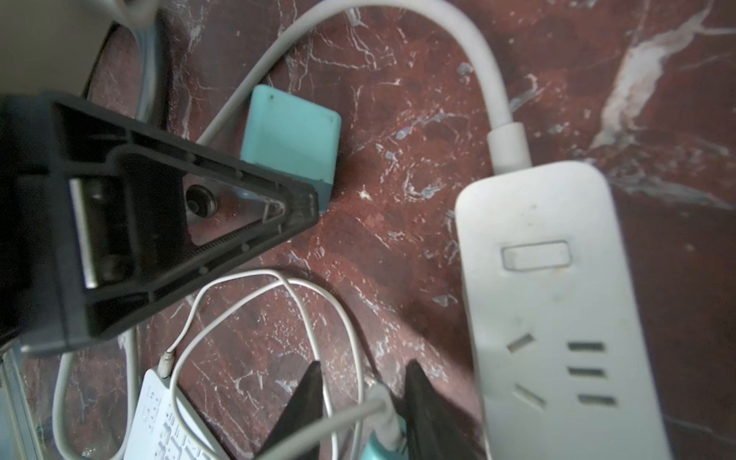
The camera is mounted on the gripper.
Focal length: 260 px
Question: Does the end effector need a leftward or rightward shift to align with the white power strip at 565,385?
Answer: right

